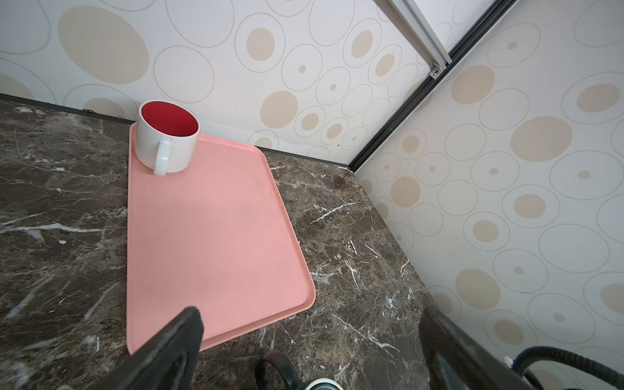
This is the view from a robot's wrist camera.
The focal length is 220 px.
- Viewed from the camera, which direction does the mug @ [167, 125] move if it trades places with the dark handle @ [274, 358]: right or left?
= right
- Starting from the middle of the photo, should the arm slide left or right to avoid the rounded loop handle @ [163, 152]?
= right
- If the photo were flipped upside down, which of the mug or the dark handle @ [274, 358] would end up nearer the top edge?
= the dark handle
- Would a leftward swipe starting at the mug, as seen by the camera, head toward the dark handle @ [274, 358]?
= no
- If two balls were rolled at equal speed straight from the camera, one to the mug and one to the dark handle @ [274, 358], which object would be hit first, the mug or the dark handle @ [274, 358]?
= the dark handle
